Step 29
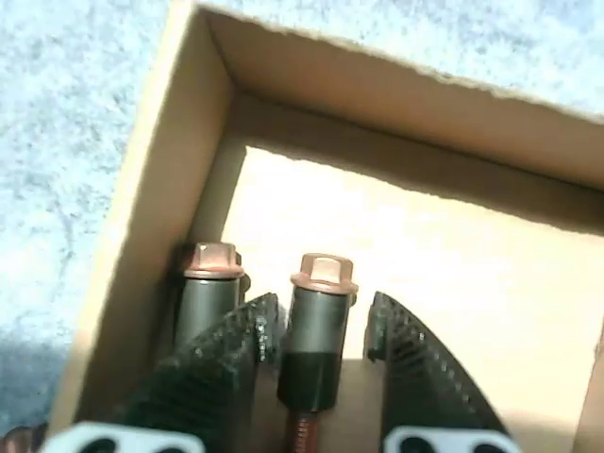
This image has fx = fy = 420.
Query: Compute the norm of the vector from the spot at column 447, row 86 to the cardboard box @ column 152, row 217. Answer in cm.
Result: It's about 7.6 centimetres.
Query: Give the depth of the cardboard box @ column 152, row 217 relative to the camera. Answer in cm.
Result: Approximately 9.8 centimetres.
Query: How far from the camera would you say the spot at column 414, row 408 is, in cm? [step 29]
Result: Close to 8.3 centimetres.
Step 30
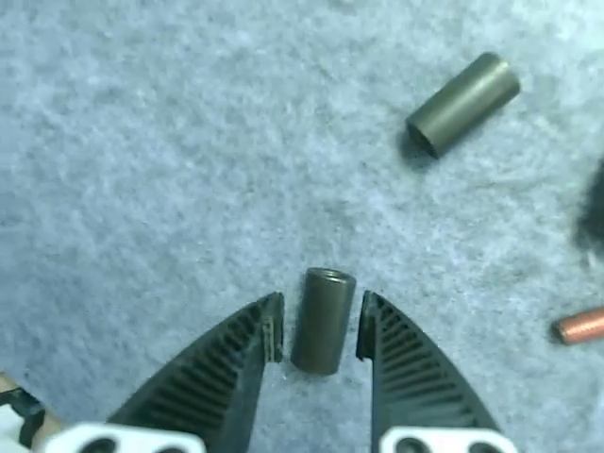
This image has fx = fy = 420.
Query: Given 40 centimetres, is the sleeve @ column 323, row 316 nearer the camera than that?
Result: Yes.
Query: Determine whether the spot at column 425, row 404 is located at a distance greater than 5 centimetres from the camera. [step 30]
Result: Yes.
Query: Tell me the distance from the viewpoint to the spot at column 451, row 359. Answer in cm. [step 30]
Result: Roughly 15.5 centimetres.
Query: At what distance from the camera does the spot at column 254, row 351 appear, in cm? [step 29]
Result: It's roughly 10.9 centimetres from the lens.
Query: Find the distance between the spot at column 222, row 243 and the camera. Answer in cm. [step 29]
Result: 12.5 centimetres, roughly.
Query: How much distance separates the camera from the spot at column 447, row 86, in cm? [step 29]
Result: 10.1 centimetres or so.
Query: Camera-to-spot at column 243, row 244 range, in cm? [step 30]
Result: I'd estimate 16.0 centimetres.
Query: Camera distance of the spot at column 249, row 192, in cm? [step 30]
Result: I'd estimate 15.9 centimetres.
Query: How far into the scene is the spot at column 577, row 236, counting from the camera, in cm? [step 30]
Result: About 14.8 centimetres.
